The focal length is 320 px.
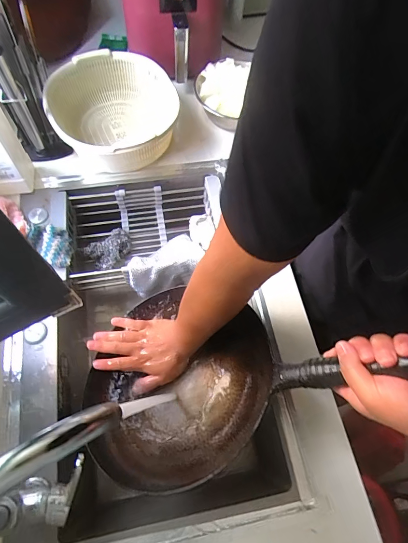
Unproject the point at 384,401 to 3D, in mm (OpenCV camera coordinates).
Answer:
(175, 126, 317)

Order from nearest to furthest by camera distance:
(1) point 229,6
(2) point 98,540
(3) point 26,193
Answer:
(2) point 98,540 → (3) point 26,193 → (1) point 229,6

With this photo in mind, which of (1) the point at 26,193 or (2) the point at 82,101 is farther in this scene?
(2) the point at 82,101

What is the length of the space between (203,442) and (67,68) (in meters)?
0.803

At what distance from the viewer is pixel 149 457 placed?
50.8 cm

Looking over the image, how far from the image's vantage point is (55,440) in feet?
0.782

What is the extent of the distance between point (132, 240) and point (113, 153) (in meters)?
0.197

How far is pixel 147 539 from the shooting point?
18.08 inches

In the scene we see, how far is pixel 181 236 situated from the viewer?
29.14 inches

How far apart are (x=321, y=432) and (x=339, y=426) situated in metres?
0.032

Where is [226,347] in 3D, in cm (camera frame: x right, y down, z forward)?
(4.1, 14.2, 60.5)

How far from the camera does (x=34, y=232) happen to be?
60.9cm

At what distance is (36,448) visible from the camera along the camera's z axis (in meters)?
0.227

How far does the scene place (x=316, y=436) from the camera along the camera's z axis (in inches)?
20.99

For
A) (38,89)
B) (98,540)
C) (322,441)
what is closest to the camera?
(98,540)

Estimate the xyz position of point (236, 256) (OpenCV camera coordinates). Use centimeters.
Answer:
(3.5, -1.6, 34.7)

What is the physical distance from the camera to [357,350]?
1.164 ft

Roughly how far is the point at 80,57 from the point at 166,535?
89.7 centimetres

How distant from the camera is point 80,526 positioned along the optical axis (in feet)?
1.714

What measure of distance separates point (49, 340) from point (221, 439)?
1.085 feet

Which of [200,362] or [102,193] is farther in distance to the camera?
[102,193]

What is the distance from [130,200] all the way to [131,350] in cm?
33.9

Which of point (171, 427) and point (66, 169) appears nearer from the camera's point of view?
point (171, 427)
